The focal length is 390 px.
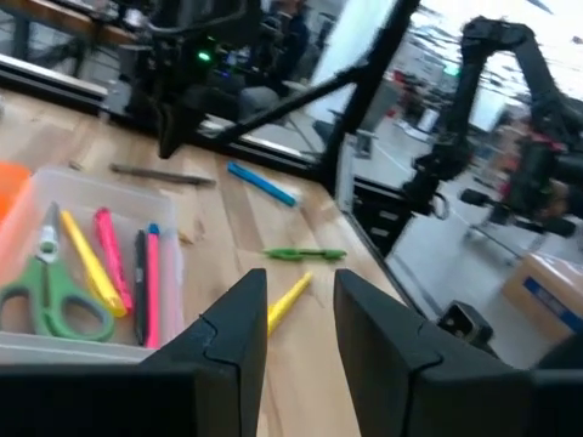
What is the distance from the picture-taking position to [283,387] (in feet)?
1.004

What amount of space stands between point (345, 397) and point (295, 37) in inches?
69.03

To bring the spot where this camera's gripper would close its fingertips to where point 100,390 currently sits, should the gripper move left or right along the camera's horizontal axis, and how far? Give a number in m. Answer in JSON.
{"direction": "left", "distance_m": 0.021}

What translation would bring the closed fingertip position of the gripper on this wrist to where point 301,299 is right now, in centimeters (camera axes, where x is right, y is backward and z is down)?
(0.6, -31.2, 6.6)

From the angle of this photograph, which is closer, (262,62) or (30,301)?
(30,301)

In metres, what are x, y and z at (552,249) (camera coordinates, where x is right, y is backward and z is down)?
(2.435, -3.789, 0.292)

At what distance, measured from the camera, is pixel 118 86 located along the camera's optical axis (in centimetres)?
72.6

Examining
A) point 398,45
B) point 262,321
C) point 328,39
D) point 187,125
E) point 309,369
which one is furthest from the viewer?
point 328,39

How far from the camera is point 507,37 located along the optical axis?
0.762 meters

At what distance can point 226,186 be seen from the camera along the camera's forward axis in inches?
23.62

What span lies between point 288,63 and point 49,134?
150.0cm

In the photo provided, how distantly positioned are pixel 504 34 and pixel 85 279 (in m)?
0.832

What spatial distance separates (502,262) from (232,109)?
4112mm

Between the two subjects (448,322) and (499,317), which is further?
(499,317)

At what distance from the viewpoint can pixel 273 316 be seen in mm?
363

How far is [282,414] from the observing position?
28.3cm

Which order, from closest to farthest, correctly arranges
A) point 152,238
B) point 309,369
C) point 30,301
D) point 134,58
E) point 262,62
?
point 30,301 < point 309,369 < point 152,238 < point 134,58 < point 262,62

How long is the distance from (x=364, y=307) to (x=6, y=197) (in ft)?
1.282

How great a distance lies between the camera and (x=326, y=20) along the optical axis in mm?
3575

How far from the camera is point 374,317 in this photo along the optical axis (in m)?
0.077

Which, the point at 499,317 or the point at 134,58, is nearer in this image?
the point at 134,58

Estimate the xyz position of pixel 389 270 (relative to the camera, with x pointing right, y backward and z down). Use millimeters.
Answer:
(140, -574, 75)

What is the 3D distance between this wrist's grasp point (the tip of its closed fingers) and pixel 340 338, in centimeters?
1.8

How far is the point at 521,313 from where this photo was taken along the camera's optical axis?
10.158 ft

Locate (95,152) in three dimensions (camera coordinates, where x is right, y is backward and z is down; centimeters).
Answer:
(-26.6, -51.8, -9.0)

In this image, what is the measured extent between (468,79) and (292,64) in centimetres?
118.2

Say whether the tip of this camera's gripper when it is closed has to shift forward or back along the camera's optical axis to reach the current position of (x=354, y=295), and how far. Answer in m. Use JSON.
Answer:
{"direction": "back", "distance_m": 0.023}
